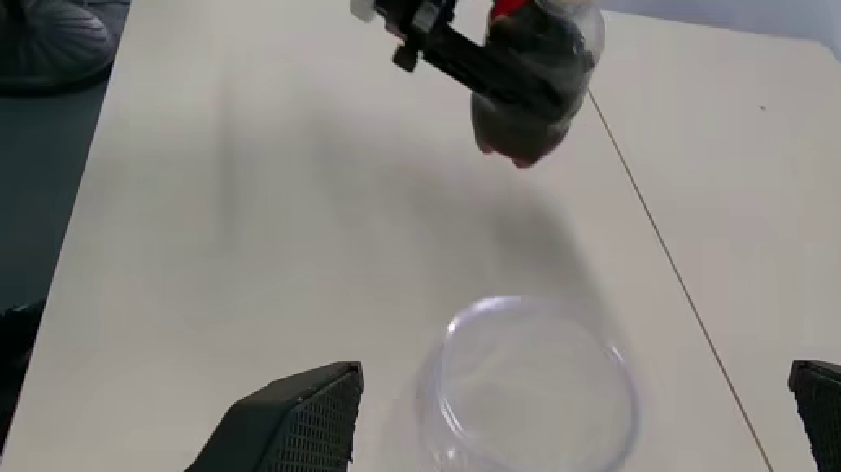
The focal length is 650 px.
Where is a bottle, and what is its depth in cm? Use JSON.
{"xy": [547, 20], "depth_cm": 31.5}
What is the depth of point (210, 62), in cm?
47.0
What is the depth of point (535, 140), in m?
0.390
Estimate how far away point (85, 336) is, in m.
0.319
